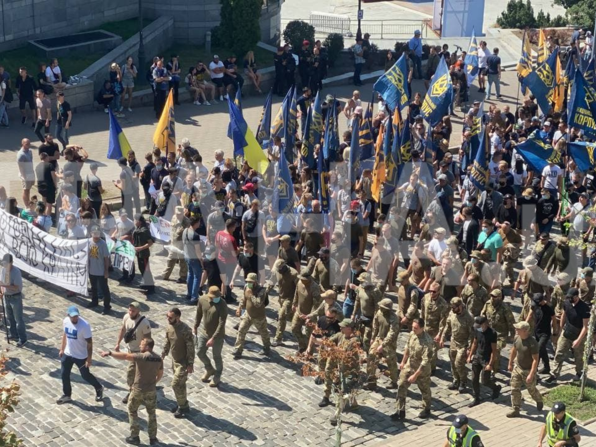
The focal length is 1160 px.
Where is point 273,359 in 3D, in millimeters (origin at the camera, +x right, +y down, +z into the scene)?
(-348, 1928, 16403)

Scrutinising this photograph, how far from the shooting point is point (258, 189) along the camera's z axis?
20.3m

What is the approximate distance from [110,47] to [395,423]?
20.2m

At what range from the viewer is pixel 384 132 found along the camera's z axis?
20821 millimetres

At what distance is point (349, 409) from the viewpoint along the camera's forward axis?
15043mm

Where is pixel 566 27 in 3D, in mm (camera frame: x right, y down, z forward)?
(8733, -6380, 38060)

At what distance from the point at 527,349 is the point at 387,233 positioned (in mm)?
3662

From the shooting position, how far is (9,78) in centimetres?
2726

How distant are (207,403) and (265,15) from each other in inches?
909

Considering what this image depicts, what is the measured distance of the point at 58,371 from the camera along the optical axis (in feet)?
51.6

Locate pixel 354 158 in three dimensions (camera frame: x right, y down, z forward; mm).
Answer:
(1057, -1212, 21620)

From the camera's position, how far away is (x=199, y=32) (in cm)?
3455

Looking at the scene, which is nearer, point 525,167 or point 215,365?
point 215,365

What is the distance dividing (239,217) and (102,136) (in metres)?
8.65

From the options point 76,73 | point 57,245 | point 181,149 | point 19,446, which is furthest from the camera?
point 76,73

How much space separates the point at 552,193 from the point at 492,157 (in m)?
1.99

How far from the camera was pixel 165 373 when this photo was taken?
1573cm

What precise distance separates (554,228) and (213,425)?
9.74m

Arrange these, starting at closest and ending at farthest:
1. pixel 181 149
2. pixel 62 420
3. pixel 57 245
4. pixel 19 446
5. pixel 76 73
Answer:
pixel 19 446 < pixel 62 420 < pixel 57 245 < pixel 181 149 < pixel 76 73

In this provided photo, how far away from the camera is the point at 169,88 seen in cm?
2943

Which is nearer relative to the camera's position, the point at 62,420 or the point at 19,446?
the point at 19,446

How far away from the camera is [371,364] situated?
15482mm
